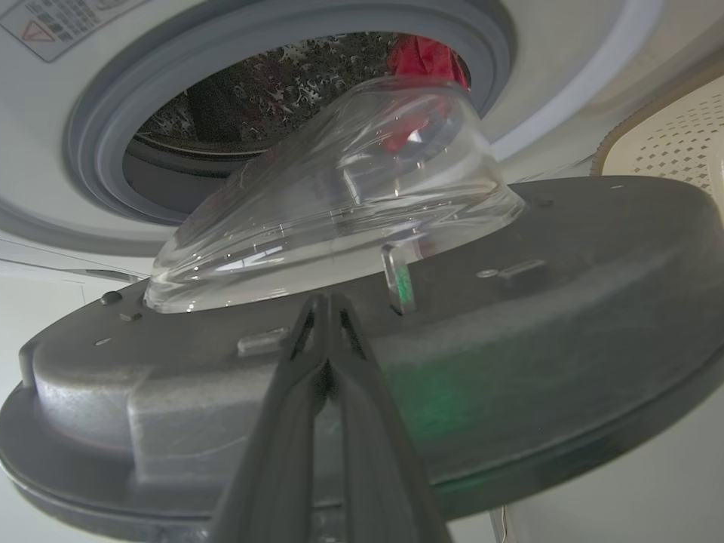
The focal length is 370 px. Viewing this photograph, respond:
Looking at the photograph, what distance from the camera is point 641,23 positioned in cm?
23.7

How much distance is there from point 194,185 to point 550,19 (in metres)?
0.285

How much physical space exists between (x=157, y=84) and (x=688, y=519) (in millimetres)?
767

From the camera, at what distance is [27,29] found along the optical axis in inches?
4.54

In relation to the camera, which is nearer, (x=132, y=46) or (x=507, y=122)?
(x=132, y=46)

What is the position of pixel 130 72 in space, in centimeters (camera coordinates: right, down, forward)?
(-9.9, -8.6, 15.2)

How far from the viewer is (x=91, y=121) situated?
0.172 m

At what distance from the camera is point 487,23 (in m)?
0.220

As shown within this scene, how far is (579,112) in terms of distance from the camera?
1.133 ft

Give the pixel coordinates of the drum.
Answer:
(255,82)

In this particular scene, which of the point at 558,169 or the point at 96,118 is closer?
the point at 96,118

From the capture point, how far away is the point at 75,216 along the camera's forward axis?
0.860ft

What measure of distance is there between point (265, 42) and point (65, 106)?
97 millimetres

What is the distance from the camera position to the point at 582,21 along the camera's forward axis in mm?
241

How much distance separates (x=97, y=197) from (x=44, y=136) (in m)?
0.080

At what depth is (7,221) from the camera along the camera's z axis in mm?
223

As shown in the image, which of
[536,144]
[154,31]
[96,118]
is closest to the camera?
[154,31]

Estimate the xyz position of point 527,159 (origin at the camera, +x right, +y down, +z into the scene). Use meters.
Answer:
(0.186, -0.126, 0.452)
